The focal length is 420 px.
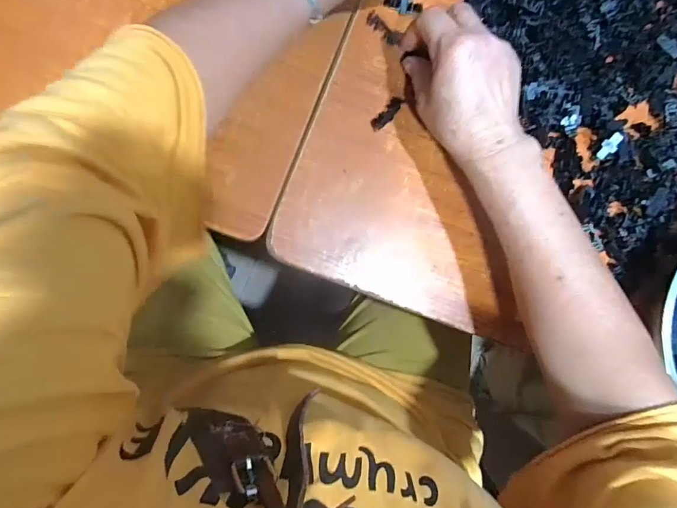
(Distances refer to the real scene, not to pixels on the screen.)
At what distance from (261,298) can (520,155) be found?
0.722 metres

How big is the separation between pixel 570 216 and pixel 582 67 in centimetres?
17.5

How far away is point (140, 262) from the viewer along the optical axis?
215mm

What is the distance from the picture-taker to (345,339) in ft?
1.690

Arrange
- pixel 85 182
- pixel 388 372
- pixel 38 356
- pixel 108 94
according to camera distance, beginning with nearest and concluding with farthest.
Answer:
1. pixel 38 356
2. pixel 85 182
3. pixel 108 94
4. pixel 388 372

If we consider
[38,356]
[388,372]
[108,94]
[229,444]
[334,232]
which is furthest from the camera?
[388,372]

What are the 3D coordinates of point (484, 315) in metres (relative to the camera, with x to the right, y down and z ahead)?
(0.133, 0.056, 0.391)

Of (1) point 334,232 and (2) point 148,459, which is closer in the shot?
(2) point 148,459

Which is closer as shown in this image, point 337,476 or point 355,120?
point 337,476

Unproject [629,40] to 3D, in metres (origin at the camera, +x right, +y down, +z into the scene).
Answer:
(0.281, -0.206, 0.408)

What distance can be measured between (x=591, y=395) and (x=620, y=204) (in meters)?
0.211

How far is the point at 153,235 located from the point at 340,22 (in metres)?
0.267

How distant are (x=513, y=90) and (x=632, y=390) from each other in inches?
8.81

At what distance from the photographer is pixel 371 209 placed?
377 mm

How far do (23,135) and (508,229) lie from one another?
0.298 metres

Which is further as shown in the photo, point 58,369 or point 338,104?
point 338,104

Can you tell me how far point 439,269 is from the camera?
1.272 feet

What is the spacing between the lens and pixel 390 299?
1.244 ft

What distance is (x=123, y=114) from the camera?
0.730 feet

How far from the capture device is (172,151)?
24.4cm

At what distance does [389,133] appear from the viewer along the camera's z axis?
0.379 meters

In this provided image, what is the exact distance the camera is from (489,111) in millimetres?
309

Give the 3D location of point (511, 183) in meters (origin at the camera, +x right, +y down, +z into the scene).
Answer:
(0.125, -0.051, 0.306)
